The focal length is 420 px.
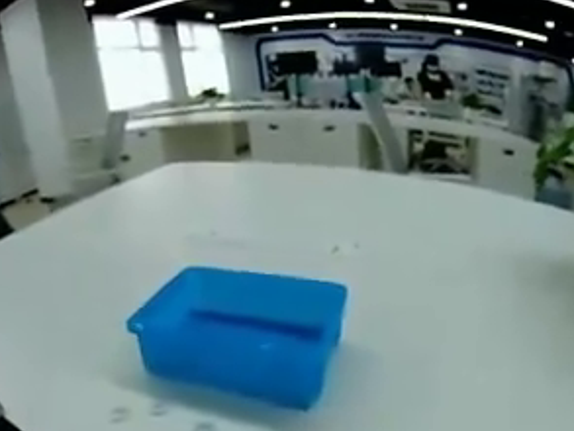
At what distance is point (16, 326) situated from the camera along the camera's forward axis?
1.316 feet

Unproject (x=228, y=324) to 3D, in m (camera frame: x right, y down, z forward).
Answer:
(-0.057, 0.107, 0.395)

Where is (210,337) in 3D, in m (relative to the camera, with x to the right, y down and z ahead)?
(-0.056, 0.091, 0.295)

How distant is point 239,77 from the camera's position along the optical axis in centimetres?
618.2

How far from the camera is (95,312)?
1.412 ft

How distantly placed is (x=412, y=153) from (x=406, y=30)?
208.6cm

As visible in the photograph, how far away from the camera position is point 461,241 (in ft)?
2.080

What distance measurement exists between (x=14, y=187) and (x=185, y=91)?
2.875 m

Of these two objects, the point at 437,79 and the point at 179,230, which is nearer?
the point at 179,230

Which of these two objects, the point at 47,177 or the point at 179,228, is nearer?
the point at 179,228

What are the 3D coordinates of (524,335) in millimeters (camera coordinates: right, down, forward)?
(269, 107, 393)

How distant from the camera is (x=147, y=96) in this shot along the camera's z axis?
548.8cm

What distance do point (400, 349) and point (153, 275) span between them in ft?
1.065

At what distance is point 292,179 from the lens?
3.247ft

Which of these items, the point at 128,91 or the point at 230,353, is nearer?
the point at 230,353

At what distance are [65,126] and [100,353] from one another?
381.7cm

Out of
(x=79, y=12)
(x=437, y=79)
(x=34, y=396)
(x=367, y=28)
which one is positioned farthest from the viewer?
(x=367, y=28)

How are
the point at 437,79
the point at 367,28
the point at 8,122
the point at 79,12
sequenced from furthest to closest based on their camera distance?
the point at 367,28
the point at 437,79
the point at 8,122
the point at 79,12

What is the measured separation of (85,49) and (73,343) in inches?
163.16

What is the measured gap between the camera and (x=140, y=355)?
0.353 m

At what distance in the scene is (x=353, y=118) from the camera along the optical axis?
2.619m

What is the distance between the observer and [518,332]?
400mm

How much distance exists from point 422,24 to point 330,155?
3.742 metres
